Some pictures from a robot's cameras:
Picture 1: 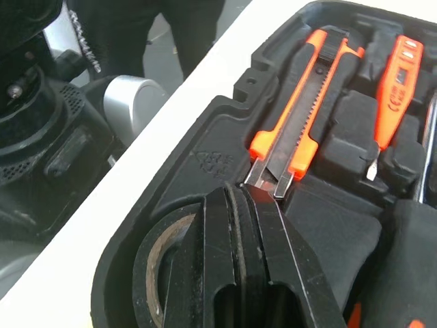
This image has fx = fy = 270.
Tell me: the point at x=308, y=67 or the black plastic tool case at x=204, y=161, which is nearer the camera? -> the black plastic tool case at x=204, y=161
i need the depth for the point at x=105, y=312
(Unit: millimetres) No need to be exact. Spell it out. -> seventy-seven millimetres
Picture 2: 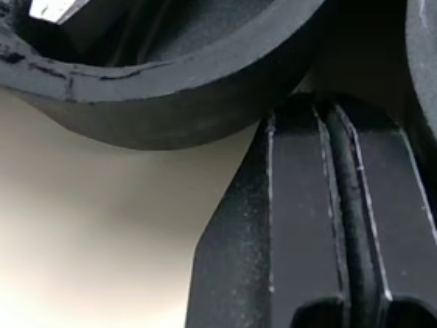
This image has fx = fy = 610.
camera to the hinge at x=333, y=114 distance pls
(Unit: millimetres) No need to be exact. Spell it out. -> seventy-eight millimetres
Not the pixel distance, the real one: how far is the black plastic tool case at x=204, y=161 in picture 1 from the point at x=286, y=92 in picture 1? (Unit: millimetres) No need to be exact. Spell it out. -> sixty-four millimetres
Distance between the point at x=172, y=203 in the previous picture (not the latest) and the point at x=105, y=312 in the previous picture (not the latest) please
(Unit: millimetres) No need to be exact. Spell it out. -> forty-one millimetres
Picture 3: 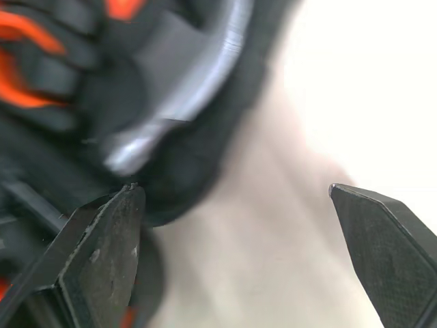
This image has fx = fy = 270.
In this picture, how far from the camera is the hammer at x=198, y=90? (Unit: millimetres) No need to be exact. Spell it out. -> one hundred millimetres
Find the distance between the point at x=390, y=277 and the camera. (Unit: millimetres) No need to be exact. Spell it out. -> sixty-seven millimetres
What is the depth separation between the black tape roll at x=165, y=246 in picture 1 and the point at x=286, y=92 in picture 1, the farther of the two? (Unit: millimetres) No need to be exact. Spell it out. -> forty-seven millimetres
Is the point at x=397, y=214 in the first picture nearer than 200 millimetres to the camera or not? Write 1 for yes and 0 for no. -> 1
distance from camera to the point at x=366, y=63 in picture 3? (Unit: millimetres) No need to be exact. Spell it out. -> one hundred one millimetres
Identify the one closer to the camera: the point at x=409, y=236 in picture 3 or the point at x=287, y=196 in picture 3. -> the point at x=409, y=236 in picture 3
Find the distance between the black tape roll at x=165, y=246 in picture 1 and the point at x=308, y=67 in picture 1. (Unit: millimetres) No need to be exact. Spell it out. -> one hundred twenty-four millimetres
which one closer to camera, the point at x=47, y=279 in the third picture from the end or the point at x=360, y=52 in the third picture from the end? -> the point at x=47, y=279 in the third picture from the end
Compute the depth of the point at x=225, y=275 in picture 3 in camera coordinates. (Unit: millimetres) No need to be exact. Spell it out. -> one hundred twenty-two millimetres
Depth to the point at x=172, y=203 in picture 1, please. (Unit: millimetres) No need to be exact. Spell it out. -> one hundred three millimetres
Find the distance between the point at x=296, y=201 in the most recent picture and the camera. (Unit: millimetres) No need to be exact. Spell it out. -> one hundred nine millimetres
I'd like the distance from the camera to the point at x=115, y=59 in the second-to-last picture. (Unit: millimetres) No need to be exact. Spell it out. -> ninety-three millimetres
